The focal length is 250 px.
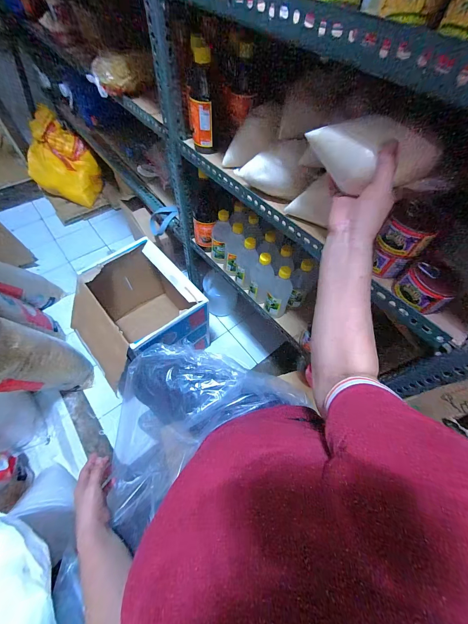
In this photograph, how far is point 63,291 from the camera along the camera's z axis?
115.0cm

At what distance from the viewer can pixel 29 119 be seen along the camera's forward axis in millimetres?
1319

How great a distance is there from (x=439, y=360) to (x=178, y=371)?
468 millimetres

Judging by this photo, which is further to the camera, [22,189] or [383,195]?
[22,189]

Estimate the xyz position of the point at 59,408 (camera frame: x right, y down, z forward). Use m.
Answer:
(-0.629, 0.351, 0.919)

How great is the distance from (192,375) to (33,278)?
0.882 metres

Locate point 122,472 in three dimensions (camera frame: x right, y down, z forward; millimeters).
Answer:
(-245, 355, 559)

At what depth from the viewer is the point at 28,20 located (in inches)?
40.23

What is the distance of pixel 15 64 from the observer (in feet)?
3.861

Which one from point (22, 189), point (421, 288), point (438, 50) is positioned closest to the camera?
point (438, 50)

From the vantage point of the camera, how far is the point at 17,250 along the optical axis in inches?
45.64

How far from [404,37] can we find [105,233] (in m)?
1.478

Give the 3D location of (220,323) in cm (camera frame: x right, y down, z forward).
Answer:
(-6.2, 5.7, 114.5)

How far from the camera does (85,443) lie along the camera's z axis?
86.7 centimetres

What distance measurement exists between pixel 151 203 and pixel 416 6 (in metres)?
0.948

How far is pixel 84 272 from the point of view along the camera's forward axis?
832 millimetres

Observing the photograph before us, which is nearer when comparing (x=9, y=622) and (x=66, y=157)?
(x=9, y=622)

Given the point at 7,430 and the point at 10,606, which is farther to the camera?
the point at 7,430

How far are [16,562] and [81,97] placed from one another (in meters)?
1.529

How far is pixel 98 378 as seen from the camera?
3.277 ft

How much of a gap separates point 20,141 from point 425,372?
2023 mm

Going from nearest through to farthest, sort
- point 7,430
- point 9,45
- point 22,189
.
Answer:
point 7,430 < point 9,45 < point 22,189

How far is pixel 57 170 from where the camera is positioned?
1.436 m
